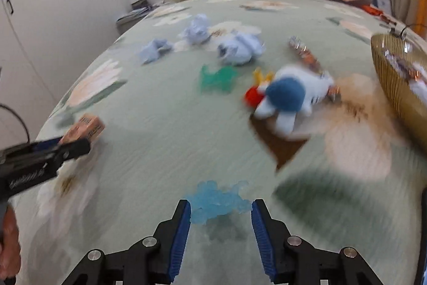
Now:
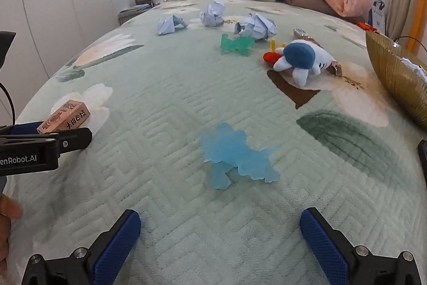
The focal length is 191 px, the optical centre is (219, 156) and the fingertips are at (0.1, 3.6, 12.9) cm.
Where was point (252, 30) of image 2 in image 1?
[235, 55]
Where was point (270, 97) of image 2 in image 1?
[248, 161]
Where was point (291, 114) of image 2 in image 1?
[268, 183]
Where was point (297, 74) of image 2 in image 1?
[282, 121]
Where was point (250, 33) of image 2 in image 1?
[233, 59]
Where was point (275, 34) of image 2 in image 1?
[262, 54]
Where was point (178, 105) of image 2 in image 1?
[153, 174]
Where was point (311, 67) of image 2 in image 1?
[300, 109]
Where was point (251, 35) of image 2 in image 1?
[234, 61]
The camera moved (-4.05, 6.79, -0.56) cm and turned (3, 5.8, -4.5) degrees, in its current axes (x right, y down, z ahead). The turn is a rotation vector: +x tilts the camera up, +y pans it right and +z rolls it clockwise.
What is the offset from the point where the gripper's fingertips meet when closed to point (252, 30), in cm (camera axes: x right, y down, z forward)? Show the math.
In image 1: (235, 55)
Lens distortion: too large to triangulate
Depth ≈ 23.3 cm
Right of the camera ≈ 4.9 cm
Down from the camera ≈ -18.4 cm
Offset = (right, down, depth) - fingertips = (4.9, -18.4, 23.3) - (0.1, 3.6, 12.9) = (4.8, -22.0, 10.4) cm
Is that point where the fingertips would close? no
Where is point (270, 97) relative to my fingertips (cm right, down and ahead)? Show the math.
In image 1: (248, 161)
Lens distortion: small
Corrected for the turn = (248, 161) rotated by (-3, -5.8, 4.5) degrees = (228, 172)
Shift in y = 172 - 97 = 75 px
Pixels from centre = 172 - 156 = 16 px
Depth = (focal length * move down - pixels from centre * move ahead) / shift = (191 * 6.79 - 16 * (-0.56)) / 75 = (1296.89 - (-8.96)) / 75 = 1305.85 / 75 = 17.4 cm
Right of the camera ≈ 5.0 cm
Down from the camera ≈ -5.6 cm
Offset = (right, down, depth) - fingertips = (5.0, -5.6, 17.4) - (0.1, 3.6, 12.9) = (4.9, -9.2, 4.5) cm
Is that point where the fingertips would close? no
